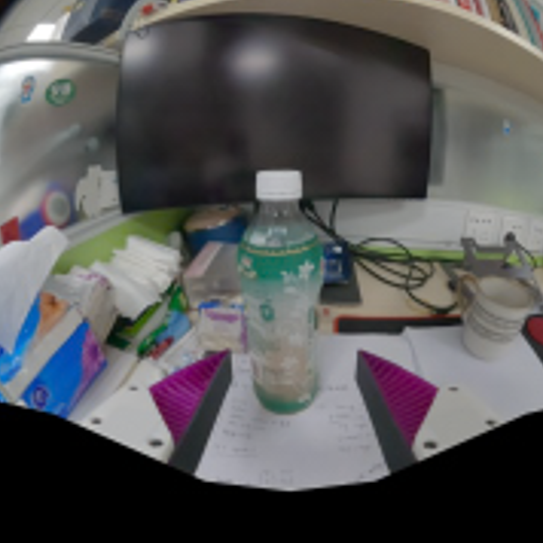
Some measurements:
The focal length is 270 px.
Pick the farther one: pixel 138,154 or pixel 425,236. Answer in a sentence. Pixel 425,236 lies farther out.
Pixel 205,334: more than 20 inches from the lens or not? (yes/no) no
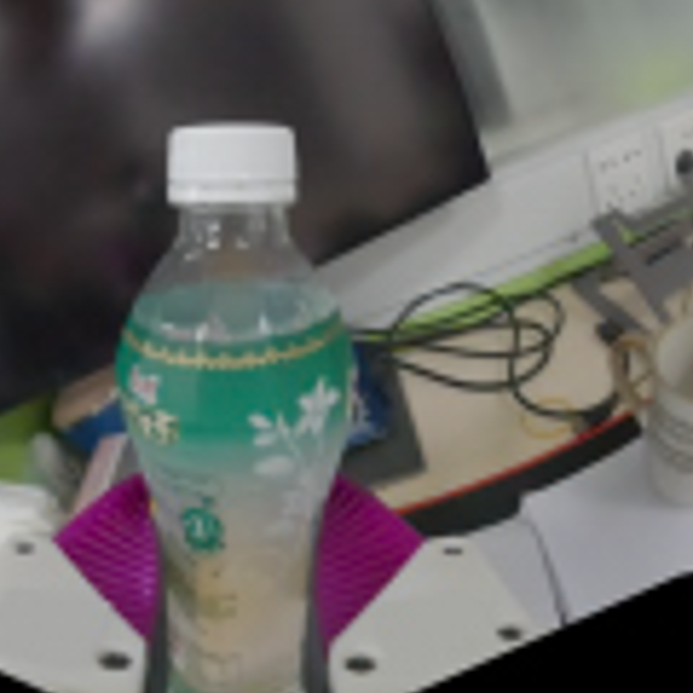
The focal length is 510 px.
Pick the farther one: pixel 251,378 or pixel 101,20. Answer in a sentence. Pixel 101,20 lies farther out.
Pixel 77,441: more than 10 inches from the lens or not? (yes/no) yes
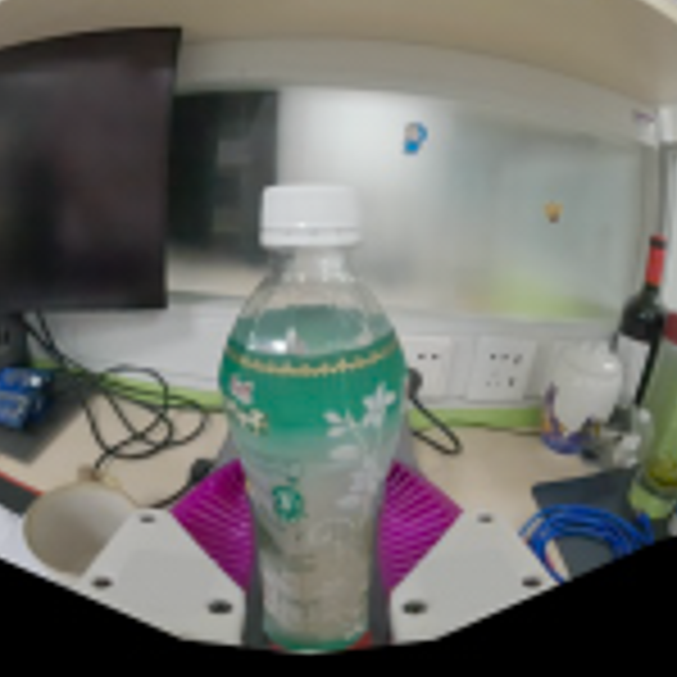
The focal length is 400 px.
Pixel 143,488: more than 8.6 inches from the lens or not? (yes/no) yes
